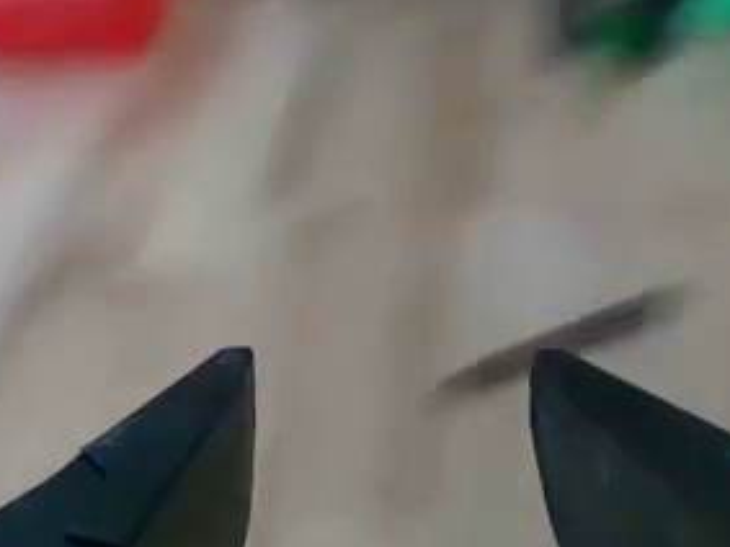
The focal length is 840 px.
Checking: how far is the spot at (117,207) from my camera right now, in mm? ~385 mm
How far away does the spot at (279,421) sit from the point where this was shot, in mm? ~287 mm
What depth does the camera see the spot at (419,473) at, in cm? ~26.8 cm
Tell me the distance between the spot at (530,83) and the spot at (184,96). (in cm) ~18.8 cm
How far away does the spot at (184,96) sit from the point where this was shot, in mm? ~458 mm
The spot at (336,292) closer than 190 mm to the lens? no
